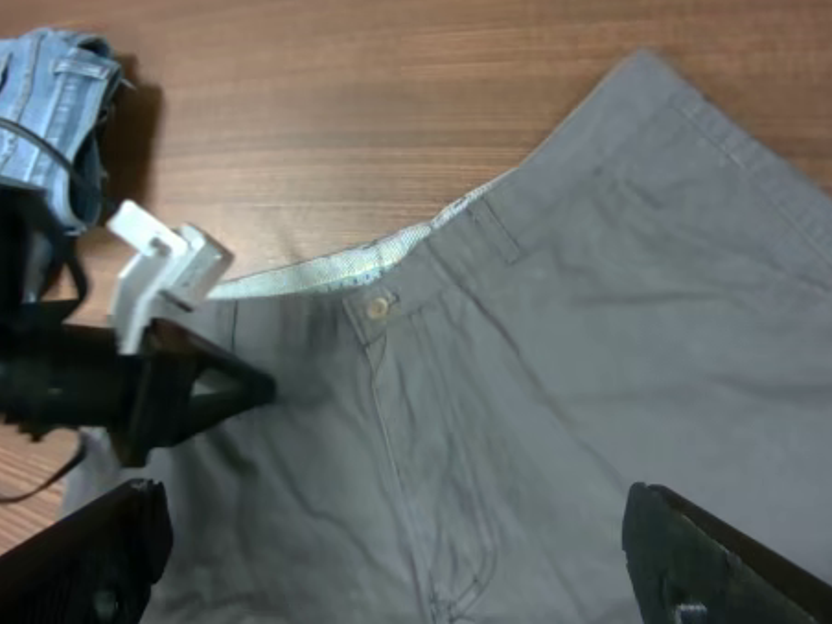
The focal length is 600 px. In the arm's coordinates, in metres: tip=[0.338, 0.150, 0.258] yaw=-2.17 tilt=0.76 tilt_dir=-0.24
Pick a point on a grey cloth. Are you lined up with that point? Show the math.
Grey cloth: at (652, 326)
Where the gripper would land if it went straight down: (546, 472)
Gap right in the picture ~ 0.064 m
Gap up in the picture ~ 0.080 m
Picture right, in the arm's axes = (cos(yaw), sin(yaw)) = (cos(-2.17), sin(-2.17)) = (-0.564, -0.826)
Picture up, in the arm's axes = (-sin(yaw), cos(yaw)) = (0.826, -0.564)
Move = gap right * picture right + gap up * picture up = 0.064 * (-0.564, -0.826) + 0.080 * (0.826, -0.564) = (0.030, -0.098) m
Goal = tip + move = (0.338, 0.150) + (0.030, -0.098) = (0.368, 0.052) m
Distance to move = sqrt(0.030**2 + (-0.098)**2) = 0.102 m
Lined up (within 0.02 m)? 0.102 >= 0.02, so no
